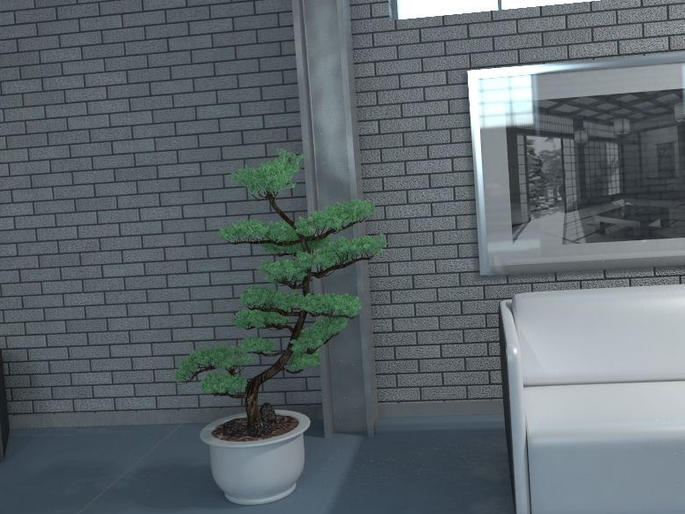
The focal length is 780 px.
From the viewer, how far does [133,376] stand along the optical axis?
4.27 meters

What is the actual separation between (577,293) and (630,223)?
30.4 inches

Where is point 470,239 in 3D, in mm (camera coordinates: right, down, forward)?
(638, -86, 3885)

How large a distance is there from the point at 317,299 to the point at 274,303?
0.17 meters

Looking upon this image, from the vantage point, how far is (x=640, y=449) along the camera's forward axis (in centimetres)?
249

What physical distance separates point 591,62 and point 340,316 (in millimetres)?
1846

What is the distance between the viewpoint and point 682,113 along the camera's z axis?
143 inches

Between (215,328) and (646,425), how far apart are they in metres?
2.34

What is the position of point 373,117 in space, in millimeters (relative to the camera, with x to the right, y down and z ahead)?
(157, -697, 3898)

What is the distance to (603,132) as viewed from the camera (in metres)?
3.70

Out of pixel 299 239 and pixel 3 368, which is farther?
pixel 3 368

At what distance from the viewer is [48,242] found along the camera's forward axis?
427cm

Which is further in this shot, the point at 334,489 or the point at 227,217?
the point at 227,217

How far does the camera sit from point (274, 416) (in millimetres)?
3274

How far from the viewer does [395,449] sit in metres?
3.58

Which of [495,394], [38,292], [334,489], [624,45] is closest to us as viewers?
[334,489]

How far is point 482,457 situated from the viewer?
338cm

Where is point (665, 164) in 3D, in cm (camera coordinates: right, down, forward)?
(155, -44, 367)

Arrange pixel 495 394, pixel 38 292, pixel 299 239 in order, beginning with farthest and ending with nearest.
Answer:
pixel 38 292
pixel 495 394
pixel 299 239

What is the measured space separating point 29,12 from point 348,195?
1981 mm

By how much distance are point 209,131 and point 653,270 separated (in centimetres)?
233

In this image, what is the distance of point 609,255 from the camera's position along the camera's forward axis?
12.3ft
